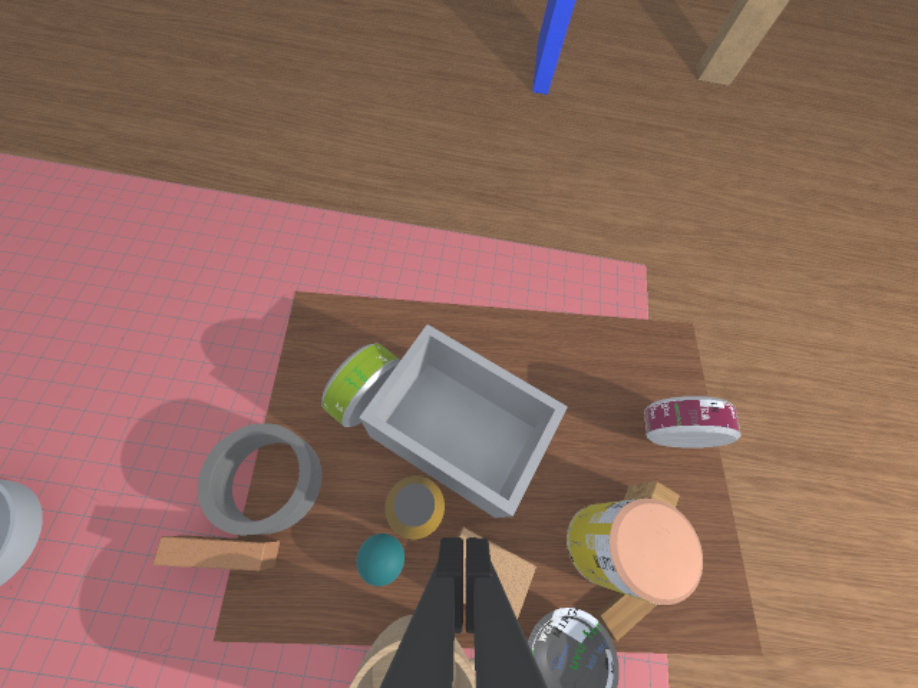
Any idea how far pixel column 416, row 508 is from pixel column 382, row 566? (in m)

0.094

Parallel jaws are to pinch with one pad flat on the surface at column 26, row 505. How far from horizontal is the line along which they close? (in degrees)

2

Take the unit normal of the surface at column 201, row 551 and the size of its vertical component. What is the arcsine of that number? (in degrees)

90

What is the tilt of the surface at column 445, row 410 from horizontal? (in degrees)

0

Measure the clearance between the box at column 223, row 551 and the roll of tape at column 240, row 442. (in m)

0.005

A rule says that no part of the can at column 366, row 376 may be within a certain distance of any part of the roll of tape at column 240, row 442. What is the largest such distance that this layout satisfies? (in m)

0.034

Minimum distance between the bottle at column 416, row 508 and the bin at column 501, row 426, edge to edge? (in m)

0.011

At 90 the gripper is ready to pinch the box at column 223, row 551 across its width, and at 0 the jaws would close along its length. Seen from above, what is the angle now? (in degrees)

3

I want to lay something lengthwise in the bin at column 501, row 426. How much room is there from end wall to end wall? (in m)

0.136

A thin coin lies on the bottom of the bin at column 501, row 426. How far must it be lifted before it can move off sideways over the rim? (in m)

0.077

